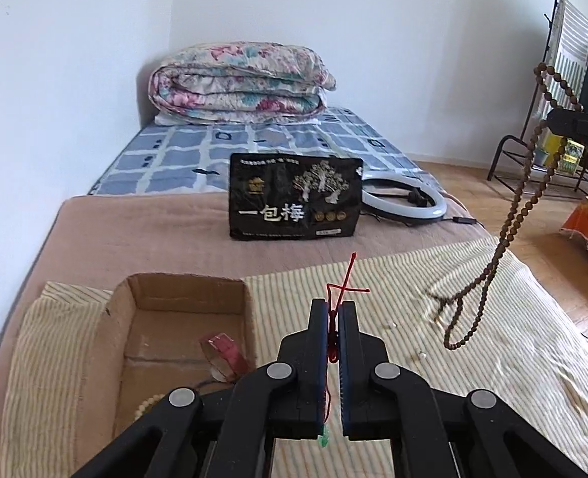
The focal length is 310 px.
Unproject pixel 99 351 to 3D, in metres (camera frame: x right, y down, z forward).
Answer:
(-0.212, 0.120, 0.271)

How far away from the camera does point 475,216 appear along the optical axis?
1.410 m

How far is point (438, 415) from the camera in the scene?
5.9cm

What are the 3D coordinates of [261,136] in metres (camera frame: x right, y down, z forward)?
(-0.119, -0.355, 1.045)

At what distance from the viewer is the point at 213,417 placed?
0.067 m

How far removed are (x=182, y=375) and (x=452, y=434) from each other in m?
0.327

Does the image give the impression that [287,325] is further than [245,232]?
No

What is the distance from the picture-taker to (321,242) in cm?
56.2

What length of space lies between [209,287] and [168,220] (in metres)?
0.258

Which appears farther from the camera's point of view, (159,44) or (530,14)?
(530,14)

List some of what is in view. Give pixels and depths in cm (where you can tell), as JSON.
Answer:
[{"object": "necklace", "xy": [506, 234]}, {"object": "black snack bag", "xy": [293, 197], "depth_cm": 53.1}, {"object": "white ring light", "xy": [404, 199]}, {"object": "folded floral quilt", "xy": [243, 84], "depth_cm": 108.9}, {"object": "cardboard box", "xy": [147, 316], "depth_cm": 37.5}, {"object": "thin red string", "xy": [347, 281]}]

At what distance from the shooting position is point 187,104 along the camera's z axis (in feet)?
3.475

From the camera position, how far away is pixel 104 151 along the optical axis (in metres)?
0.766

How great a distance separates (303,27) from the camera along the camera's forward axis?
1359mm

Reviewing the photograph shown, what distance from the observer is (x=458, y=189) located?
1.670 metres

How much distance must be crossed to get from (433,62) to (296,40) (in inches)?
33.94

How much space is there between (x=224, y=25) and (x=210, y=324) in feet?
4.978

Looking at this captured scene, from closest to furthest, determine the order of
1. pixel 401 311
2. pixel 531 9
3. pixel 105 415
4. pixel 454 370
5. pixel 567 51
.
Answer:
pixel 105 415, pixel 454 370, pixel 401 311, pixel 567 51, pixel 531 9
